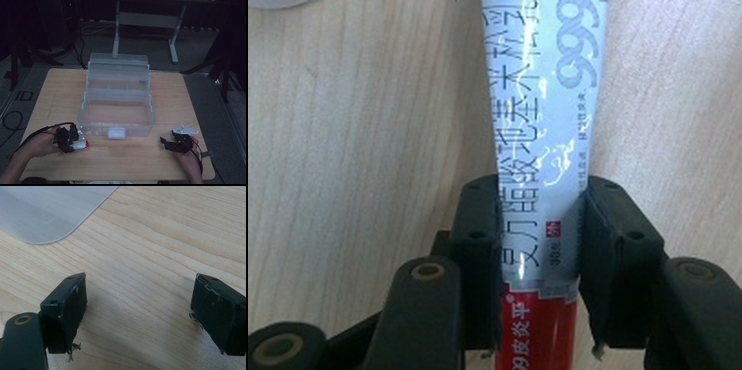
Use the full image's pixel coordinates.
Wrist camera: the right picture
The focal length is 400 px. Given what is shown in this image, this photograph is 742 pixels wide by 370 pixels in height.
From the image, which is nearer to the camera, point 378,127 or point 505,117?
point 505,117

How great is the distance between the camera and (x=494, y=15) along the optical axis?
0.08m

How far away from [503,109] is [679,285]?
4.9cm

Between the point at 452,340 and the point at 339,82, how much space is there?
0.275 feet

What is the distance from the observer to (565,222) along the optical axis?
0.09 m

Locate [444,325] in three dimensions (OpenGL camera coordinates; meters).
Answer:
(-0.008, -0.022, -0.061)

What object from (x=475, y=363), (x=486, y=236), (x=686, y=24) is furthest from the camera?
(x=475, y=363)

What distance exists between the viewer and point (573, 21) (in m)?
0.08

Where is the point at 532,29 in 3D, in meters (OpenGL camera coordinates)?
(0.007, 0.031, -0.080)

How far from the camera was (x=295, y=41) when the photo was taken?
110mm

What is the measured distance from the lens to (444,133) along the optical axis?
0.11 meters

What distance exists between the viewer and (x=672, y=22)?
106mm

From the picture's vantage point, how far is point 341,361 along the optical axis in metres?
0.07

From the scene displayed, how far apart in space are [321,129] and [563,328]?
0.283ft

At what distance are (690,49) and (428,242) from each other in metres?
0.09

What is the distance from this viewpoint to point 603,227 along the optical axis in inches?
3.19
